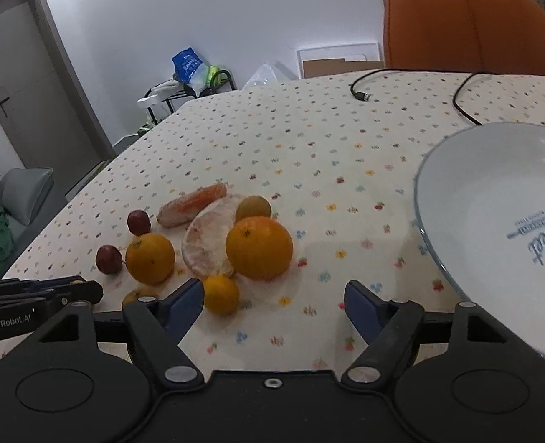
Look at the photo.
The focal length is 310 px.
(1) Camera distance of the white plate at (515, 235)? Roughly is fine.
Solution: around 6 inches
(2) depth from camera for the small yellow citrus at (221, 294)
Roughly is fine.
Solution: around 7 inches
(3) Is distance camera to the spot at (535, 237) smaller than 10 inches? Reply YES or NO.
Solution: YES
